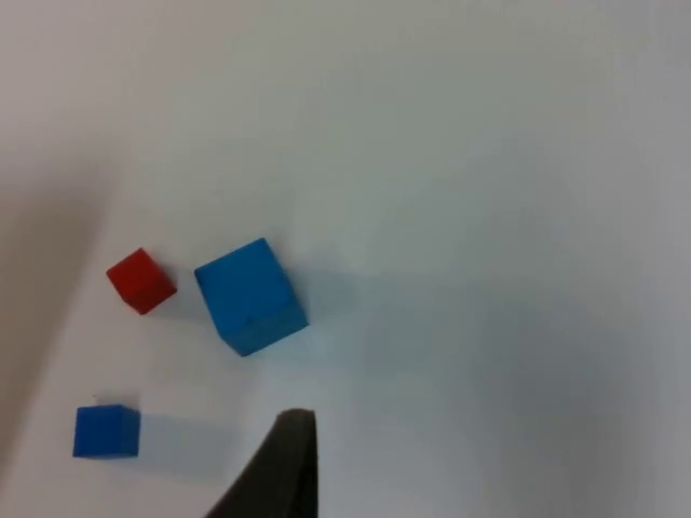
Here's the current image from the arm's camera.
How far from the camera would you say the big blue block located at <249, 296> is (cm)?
Approx. 39.9 centimeters.
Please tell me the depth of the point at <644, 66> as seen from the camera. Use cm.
Approx. 48.8 centimeters.
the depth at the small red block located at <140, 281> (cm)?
Approx. 43.6 centimeters.
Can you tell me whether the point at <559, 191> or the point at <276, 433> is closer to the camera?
The point at <276, 433>.
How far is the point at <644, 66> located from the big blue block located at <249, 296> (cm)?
Approx. 33.6 centimeters.
